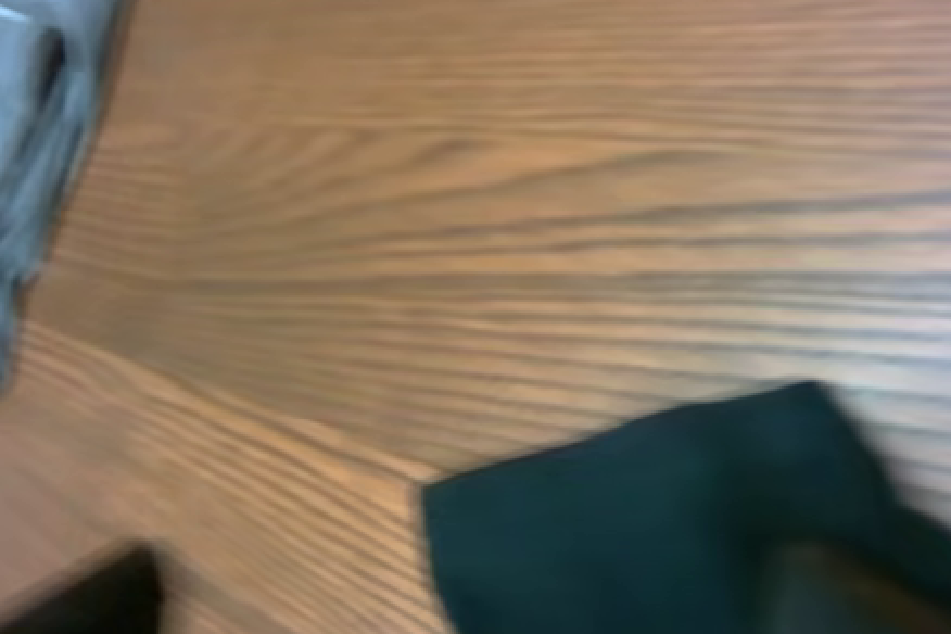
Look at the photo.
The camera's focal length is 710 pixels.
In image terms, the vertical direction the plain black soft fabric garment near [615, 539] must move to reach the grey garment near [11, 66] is up.
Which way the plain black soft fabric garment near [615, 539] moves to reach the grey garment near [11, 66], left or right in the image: left.
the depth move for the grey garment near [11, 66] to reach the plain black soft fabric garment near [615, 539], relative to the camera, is closer
